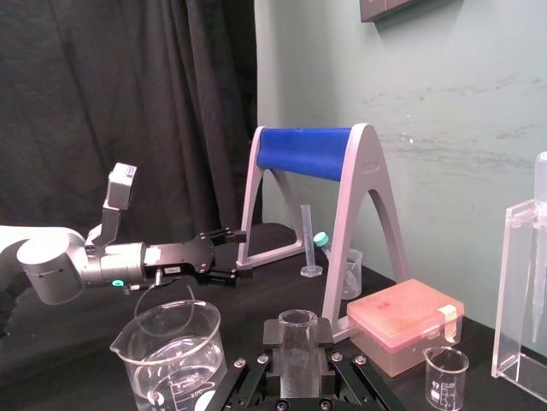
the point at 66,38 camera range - 1077 mm
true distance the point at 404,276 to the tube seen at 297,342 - 373 mm
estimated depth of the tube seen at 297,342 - 152 mm
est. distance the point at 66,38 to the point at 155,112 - 344 mm
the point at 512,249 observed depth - 319 mm
